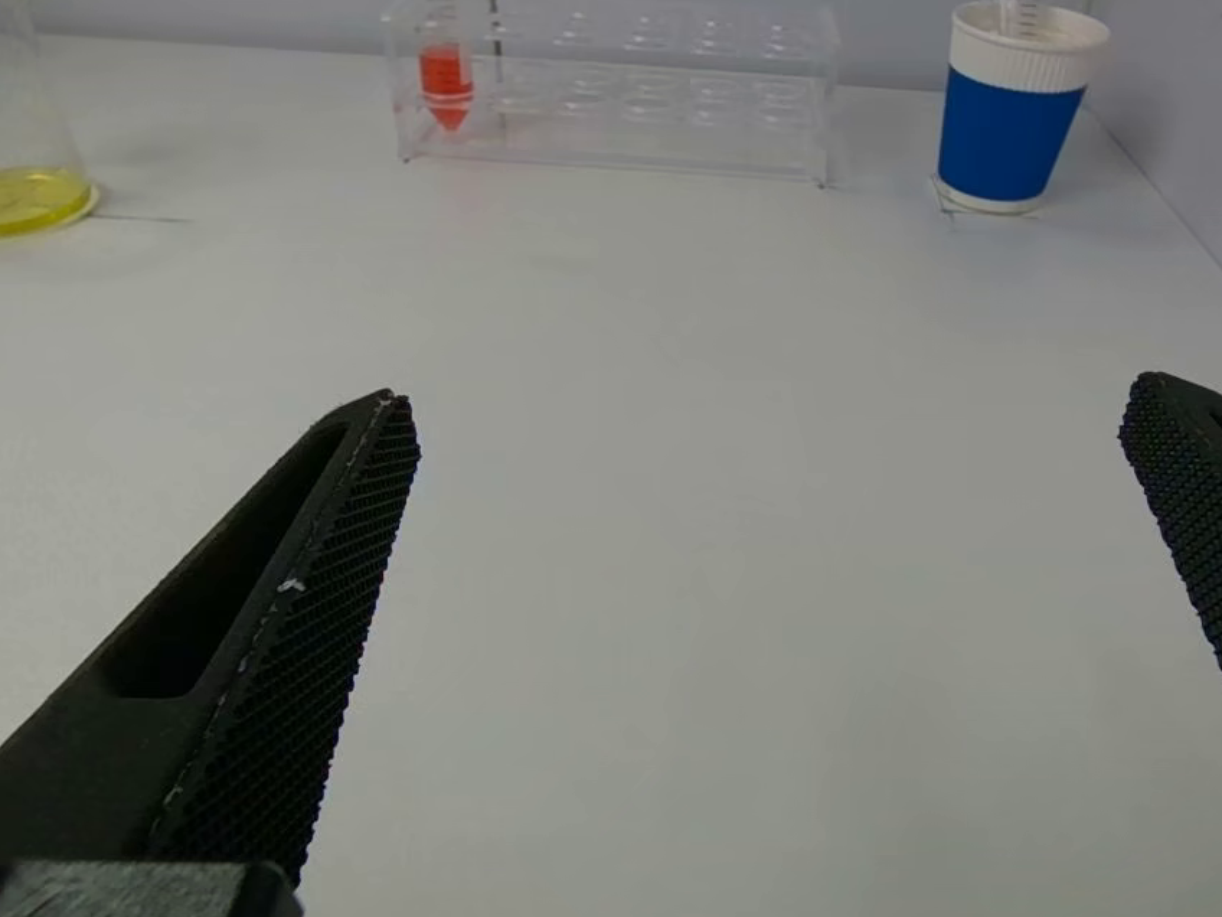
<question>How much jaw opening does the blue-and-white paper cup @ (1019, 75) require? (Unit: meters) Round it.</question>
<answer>Close to 0.06m.</answer>
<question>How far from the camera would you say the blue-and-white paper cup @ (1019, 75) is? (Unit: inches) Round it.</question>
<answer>It's 18in away.</answer>
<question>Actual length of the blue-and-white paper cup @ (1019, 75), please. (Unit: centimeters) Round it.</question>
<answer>Roughly 9cm.</answer>
